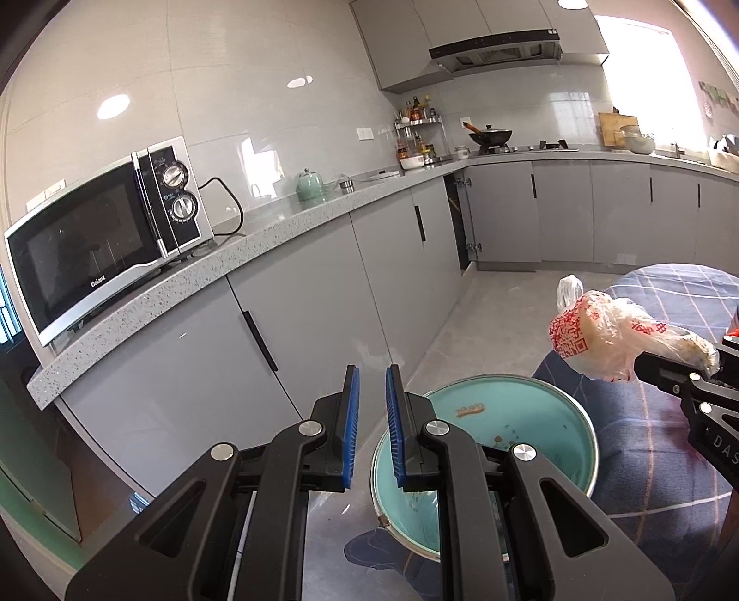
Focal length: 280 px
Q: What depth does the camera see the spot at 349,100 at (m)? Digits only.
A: 1.543
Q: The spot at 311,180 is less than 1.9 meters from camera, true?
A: yes
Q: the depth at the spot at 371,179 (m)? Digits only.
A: 1.396
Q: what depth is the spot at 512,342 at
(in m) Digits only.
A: 1.205
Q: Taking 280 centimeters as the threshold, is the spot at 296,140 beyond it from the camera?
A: no
